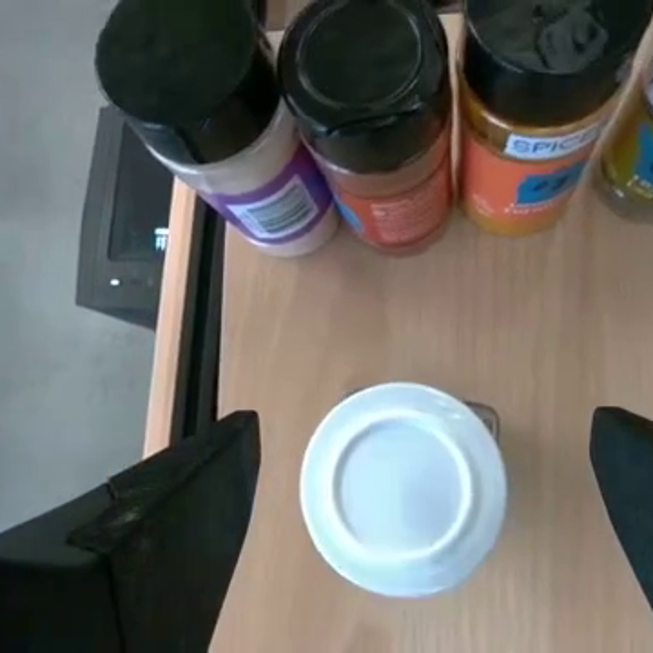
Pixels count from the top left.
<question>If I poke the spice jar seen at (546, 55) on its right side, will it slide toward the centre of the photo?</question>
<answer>Yes.</answer>
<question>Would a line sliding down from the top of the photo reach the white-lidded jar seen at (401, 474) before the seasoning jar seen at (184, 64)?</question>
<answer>No.</answer>
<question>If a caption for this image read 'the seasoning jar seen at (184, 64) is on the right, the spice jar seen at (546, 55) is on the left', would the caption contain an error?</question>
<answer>Yes.</answer>
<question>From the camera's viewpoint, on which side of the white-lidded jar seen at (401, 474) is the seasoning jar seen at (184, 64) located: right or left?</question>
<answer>Left.</answer>
